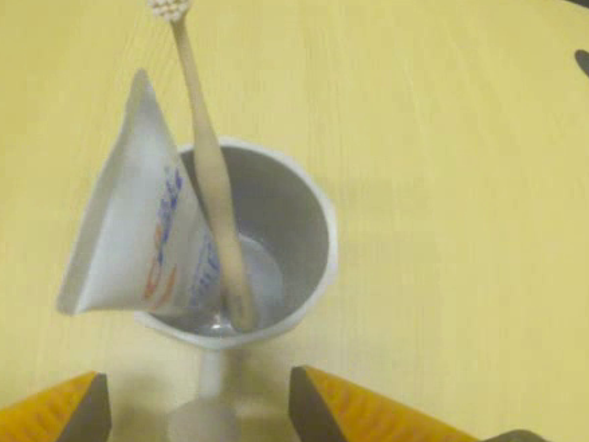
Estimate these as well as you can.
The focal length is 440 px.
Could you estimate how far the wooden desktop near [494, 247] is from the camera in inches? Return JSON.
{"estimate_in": 10.4}
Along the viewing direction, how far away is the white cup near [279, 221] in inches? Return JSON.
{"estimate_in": 7.7}
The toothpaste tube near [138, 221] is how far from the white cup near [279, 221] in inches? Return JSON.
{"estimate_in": 5.0}
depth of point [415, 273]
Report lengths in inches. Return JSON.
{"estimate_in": 9.9}
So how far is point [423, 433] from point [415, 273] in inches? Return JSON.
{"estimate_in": 6.0}
